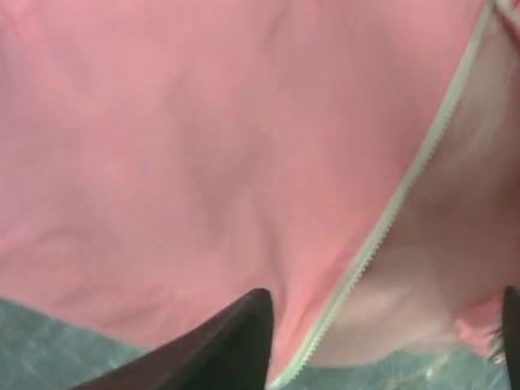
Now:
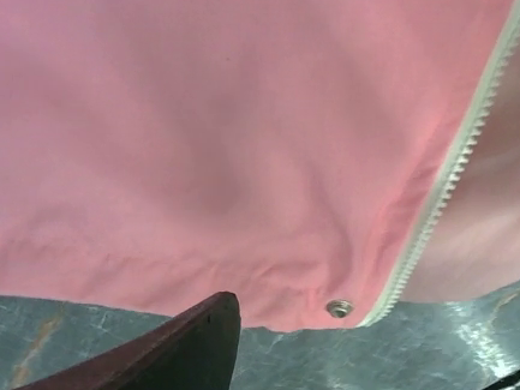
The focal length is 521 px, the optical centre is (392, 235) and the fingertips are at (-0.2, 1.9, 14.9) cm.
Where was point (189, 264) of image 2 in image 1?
[156, 297]
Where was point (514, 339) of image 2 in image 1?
out of view
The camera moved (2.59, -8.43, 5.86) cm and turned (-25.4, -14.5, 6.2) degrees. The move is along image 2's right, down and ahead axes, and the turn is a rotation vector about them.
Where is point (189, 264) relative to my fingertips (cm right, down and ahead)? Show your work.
Match in image 1: (156, 297)
Lens distortion: small
With the camera's turn undone = (156, 297) rotated by (25.4, 14.5, -6.2) degrees = (292, 81)
Disparity in y = 81 - 264 = -183 px
Pixels from centre = 81 - 235 = -154 px
Depth = (focal length * move down - pixels from centre * move ahead) / disparity = (521 * (-8.43) - (-154) * 5.86) / (-183) = (-4392.03 - (-902.44)) / (-183) = -3489.59 / (-183) = 19.1 cm
Right of the camera = (x - centre x) * depth / focal length = (189 - 392) * 19.1 / 521 = -7.4 cm
Down from the camera = (y - centre y) * depth / focal length = (264 - 235) * 19.1 / 521 = 1.1 cm
From the fingertips = (right, down, depth) - fingertips = (-7.4, 1.1, 19.1) - (-0.2, 1.9, 14.9) = (-7.2, -0.8, 4.2) cm
Between the fingers? no
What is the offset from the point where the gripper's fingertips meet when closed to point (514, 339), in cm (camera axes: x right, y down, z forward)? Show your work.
Match in image 1: out of view, so can't triangulate
Depth by eye: about 26.3 cm
Right of the camera = (x - centre x) * depth / focal length = (514 - 392) * 26.3 / 521 = 6.2 cm
Down from the camera = (y - centre y) * depth / focal length = (339 - 235) * 26.3 / 521 = 5.2 cm
From the fingertips = (right, down, depth) - fingertips = (6.2, 5.2, 26.3) - (-0.2, 1.9, 14.9) = (6.4, 3.3, 11.4) cm
Between the fingers? no
